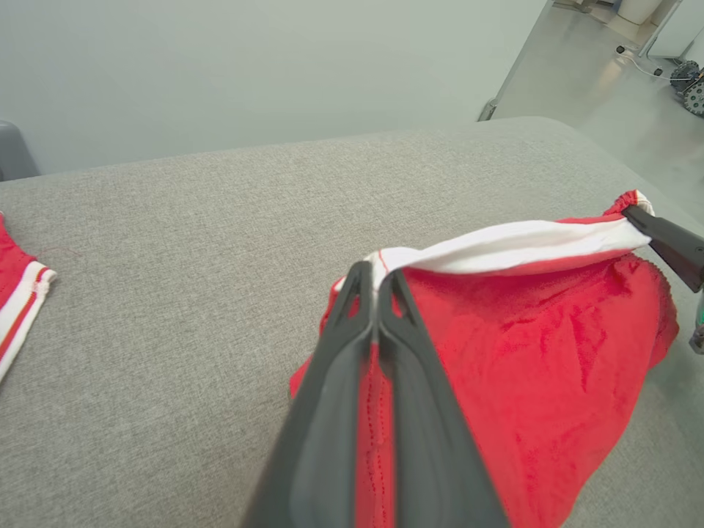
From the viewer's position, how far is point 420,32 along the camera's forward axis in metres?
0.609

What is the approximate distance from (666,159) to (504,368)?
79.49 inches

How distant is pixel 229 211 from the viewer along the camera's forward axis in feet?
0.844

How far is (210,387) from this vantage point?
176 millimetres

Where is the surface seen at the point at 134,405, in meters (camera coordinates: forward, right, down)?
(0.164, -0.098, 0.064)

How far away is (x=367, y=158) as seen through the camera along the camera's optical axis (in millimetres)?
347

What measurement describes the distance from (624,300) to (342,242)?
0.192 m

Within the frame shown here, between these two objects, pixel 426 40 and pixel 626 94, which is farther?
pixel 626 94

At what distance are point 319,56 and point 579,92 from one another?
1.977 metres

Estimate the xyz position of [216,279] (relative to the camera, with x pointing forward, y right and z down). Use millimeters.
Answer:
(216, -80, 9)

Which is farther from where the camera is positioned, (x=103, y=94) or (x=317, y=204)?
(x=103, y=94)

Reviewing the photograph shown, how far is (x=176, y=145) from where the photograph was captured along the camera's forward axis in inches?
22.42

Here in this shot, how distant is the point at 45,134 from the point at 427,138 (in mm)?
504

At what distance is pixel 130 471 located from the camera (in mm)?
149

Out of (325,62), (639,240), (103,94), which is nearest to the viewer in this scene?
(639,240)

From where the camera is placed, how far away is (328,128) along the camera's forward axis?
0.680m

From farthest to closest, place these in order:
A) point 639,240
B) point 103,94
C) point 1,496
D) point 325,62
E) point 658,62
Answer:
point 658,62 → point 325,62 → point 103,94 → point 639,240 → point 1,496

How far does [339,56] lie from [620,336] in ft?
1.859

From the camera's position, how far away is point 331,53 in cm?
56.7

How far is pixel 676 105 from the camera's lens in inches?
82.00

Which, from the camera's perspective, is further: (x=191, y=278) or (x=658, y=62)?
(x=658, y=62)

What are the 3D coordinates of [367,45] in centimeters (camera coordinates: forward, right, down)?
(58.3, 2.8, -36.9)

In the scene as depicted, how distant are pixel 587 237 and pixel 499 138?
0.281 meters
